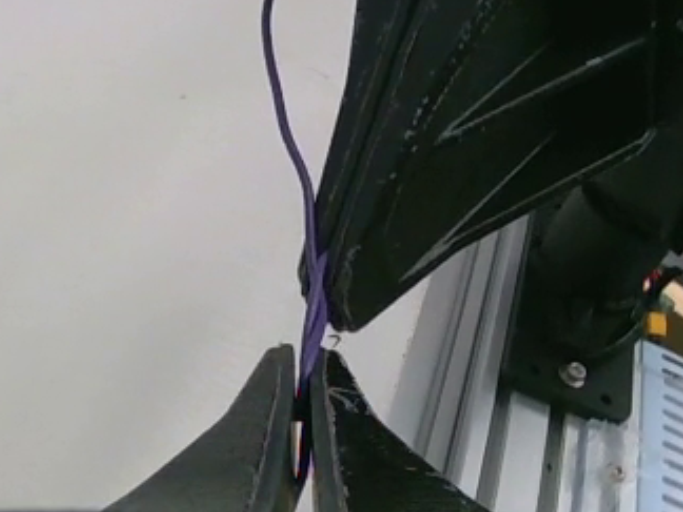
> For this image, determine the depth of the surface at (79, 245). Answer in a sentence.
The surface at (79, 245) sits about 0.413 meters away.
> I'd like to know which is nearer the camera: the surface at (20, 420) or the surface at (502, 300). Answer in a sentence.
The closer one is the surface at (20, 420).
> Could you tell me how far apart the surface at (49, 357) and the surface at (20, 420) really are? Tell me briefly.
About 0.034 meters.
